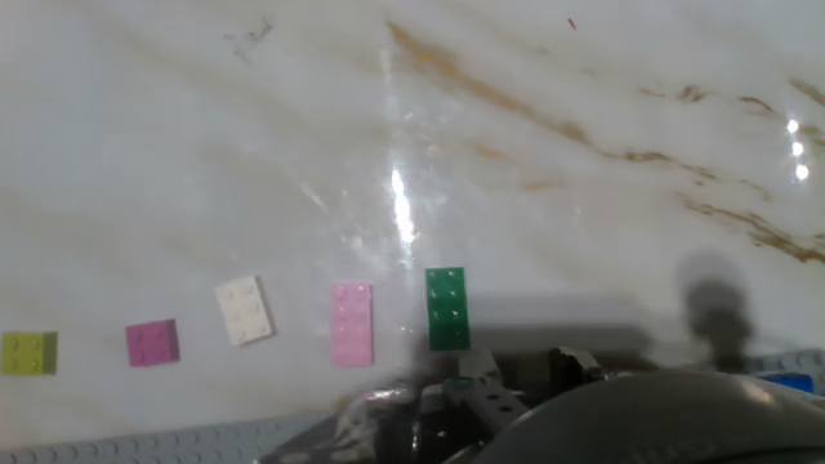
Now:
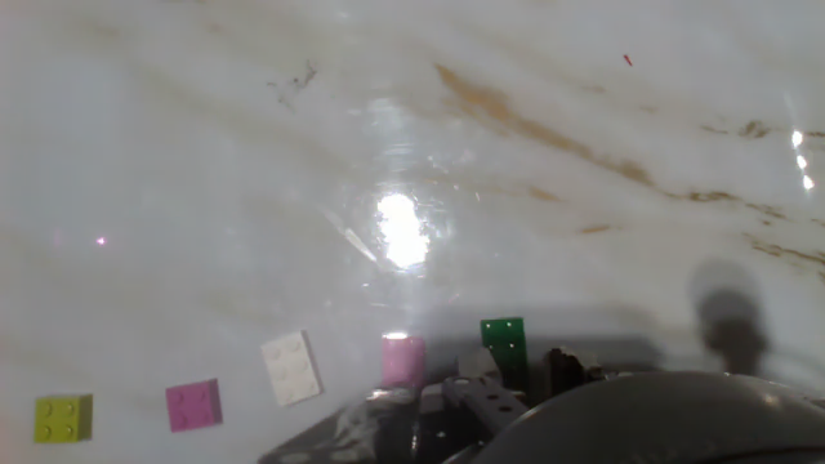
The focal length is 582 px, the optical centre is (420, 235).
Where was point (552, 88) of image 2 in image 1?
[500, 49]
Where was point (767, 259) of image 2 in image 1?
[697, 217]
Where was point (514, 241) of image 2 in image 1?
[460, 196]
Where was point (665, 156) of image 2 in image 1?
[606, 118]
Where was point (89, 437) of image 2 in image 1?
[54, 372]
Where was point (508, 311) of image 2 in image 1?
[453, 261]
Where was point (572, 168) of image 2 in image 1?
[517, 127]
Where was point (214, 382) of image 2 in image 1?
[172, 321]
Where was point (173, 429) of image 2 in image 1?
[132, 364]
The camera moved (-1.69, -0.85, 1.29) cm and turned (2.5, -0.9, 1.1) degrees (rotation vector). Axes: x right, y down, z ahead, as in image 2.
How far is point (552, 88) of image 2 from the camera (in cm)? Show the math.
Match in image 1: (500, 49)
Lens distortion: small
Without the rotation = (500, 49) rotated by (-2.5, 0.9, -1.1) degrees = (505, 75)
Shift in x = 505 - 552 = -47 px
Pixels from centre = 505 - 420 = 85 px
Depth = (focal length * move right - pixels from centre * move ahead) / shift = (582 * (-1.69) - 85 * 1.29) / (-47) = (-983.58 - 109.65) / (-47) = -1093.23 / (-47) = 23.3 cm
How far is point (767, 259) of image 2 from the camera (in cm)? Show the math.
Match in image 1: (697, 217)
Lens distortion: small
Without the rotation = (697, 217) rotated by (-2.5, 0.9, -1.1) degrees = (708, 237)
Shift in x = 708 - 767 = -59 px
Pixels from centre = 708 - 420 = 288 px
Depth = (focal length * move right - pixels from centre * move ahead) / shift = (582 * (-1.69) - 288 * 1.29) / (-59) = (-983.58 - 371.52) / (-59) = -1355.1 / (-59) = 23.0 cm
